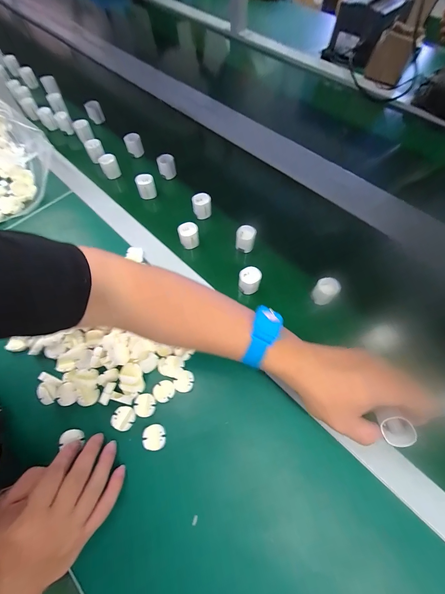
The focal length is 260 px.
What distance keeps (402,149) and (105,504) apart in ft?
3.397

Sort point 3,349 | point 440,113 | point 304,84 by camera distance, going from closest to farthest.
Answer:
point 3,349 → point 440,113 → point 304,84

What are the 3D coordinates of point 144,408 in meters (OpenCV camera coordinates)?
(-0.101, 0.144, 0.324)

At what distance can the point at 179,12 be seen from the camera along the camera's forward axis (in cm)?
98.4

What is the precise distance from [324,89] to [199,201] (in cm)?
69.4

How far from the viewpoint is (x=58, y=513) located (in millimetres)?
238

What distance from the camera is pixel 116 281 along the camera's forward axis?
0.242 m

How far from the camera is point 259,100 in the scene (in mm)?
1397

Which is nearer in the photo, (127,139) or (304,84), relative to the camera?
(127,139)

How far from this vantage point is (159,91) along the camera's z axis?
2.407ft

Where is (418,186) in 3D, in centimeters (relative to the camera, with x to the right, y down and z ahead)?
(60.6, -33.9, 80.9)

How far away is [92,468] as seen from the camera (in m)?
0.276

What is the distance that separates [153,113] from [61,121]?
0.385 meters

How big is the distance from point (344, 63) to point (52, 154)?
80.4 centimetres

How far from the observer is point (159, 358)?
1.143 feet

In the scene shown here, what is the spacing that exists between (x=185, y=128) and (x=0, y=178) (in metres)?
0.616

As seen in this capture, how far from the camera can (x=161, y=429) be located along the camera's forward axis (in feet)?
1.021

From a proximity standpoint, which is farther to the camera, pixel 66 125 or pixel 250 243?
pixel 66 125

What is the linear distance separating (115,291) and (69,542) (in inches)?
9.60

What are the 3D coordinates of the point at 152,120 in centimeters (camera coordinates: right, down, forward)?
(-25.1, -61.7, 91.0)

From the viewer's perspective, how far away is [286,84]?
1263 millimetres

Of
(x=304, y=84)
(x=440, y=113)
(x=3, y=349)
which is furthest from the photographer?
(x=304, y=84)

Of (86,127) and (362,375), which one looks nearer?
(362,375)
